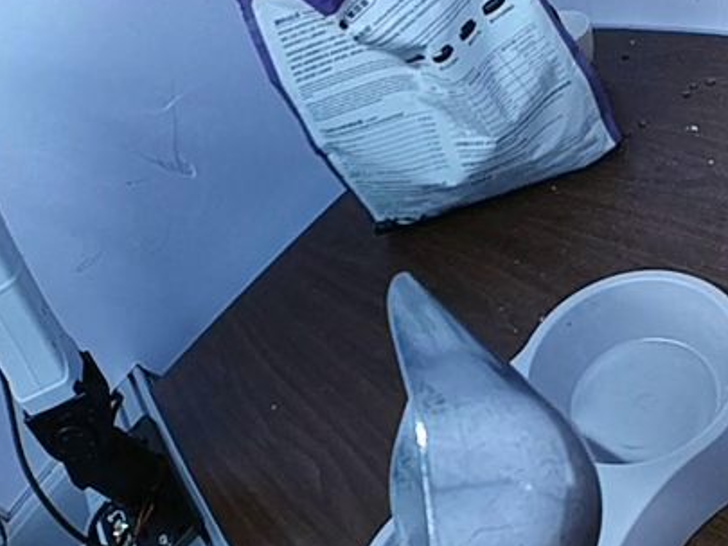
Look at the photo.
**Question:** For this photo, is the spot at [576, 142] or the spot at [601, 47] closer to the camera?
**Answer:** the spot at [576, 142]

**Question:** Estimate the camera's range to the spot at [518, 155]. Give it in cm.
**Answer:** 49.6cm

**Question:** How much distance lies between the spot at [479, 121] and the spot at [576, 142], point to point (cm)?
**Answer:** 10.1cm

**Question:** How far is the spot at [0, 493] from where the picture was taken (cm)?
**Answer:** 66.4cm

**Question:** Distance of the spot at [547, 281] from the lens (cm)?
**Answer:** 45.3cm

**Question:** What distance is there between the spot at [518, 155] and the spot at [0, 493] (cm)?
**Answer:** 73.4cm

